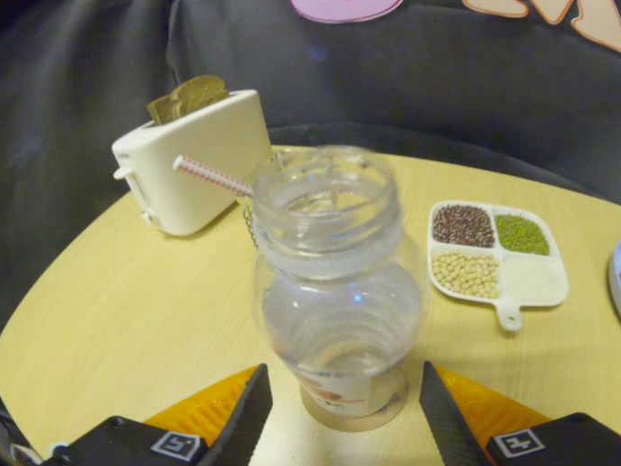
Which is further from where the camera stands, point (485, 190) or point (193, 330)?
point (485, 190)

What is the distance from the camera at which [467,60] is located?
0.404 meters

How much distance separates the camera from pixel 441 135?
55.2 centimetres

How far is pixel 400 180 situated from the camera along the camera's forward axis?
0.412 meters

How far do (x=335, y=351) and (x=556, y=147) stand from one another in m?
0.620

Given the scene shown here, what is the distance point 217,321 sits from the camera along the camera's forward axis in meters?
0.272

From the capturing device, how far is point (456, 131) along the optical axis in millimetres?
525

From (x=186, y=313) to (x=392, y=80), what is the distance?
0.581 m

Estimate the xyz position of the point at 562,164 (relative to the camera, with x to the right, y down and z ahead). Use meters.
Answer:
(0.498, -0.179, 0.427)

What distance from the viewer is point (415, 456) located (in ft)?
0.455

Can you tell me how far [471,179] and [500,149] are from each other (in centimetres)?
20.6

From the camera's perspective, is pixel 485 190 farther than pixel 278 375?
Yes

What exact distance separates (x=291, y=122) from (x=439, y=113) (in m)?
0.362

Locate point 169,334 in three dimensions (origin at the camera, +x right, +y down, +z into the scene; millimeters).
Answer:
(-152, 115, 270)

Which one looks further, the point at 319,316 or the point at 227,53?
the point at 227,53

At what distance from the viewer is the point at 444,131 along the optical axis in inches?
21.23

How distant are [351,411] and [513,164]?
0.596 m

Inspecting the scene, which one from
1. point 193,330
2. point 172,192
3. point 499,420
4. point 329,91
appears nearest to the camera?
point 499,420

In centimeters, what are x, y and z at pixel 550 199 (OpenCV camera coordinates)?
(35.0, -6.8, 33.3)

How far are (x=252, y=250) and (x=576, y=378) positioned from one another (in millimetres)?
370

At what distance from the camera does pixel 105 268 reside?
394mm

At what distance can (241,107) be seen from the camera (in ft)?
1.215

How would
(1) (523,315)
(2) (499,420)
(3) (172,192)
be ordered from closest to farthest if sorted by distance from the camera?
(2) (499,420), (1) (523,315), (3) (172,192)
